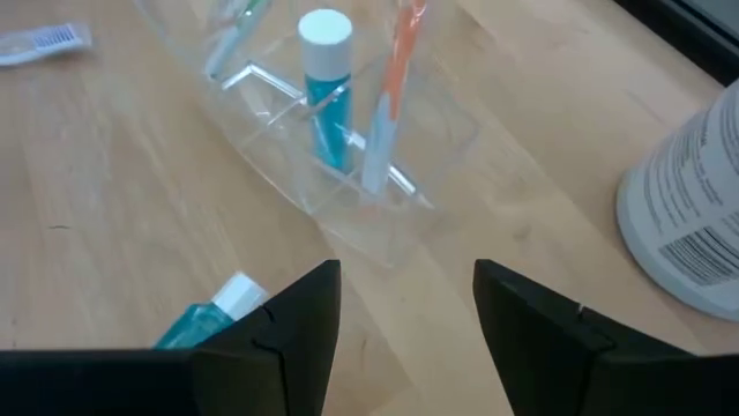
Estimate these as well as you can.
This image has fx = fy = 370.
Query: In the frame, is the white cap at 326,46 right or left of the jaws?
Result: left
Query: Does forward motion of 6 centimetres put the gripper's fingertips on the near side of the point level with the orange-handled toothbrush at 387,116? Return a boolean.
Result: true
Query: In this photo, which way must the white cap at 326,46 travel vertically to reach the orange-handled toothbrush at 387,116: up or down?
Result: down
